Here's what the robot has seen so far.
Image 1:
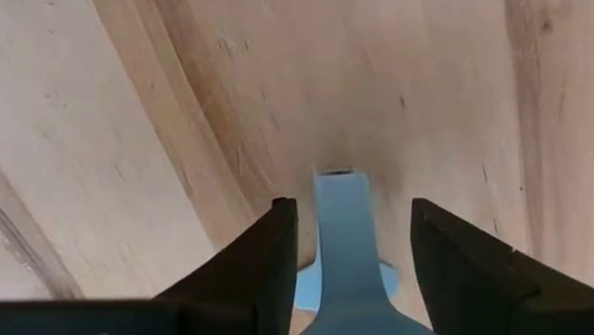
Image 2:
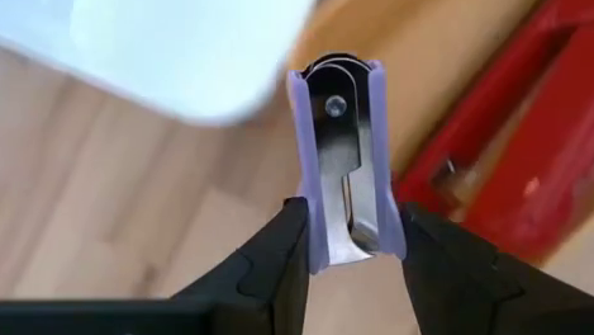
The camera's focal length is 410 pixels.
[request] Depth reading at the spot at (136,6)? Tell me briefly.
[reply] I'd estimate 22.7 cm.
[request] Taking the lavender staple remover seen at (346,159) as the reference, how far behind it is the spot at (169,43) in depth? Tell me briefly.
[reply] That's about 12.0 cm.
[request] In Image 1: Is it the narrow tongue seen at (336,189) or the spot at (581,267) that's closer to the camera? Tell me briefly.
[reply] The narrow tongue seen at (336,189).
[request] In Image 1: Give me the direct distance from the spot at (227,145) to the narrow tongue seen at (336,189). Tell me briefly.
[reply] About 3.2 cm, straight-line.
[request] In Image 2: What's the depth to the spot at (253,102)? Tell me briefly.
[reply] The depth is 15.2 cm.
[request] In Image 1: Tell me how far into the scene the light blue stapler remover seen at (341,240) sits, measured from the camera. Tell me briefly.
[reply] Somewhere near 9.3 cm.
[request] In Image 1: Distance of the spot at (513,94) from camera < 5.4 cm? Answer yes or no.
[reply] no
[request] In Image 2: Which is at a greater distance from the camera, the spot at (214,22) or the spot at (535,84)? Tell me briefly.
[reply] I'd go with the spot at (214,22).
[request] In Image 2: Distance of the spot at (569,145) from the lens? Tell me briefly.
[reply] Looks like 16.0 cm.
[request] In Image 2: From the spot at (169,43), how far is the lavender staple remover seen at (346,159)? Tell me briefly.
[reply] 16.0 cm
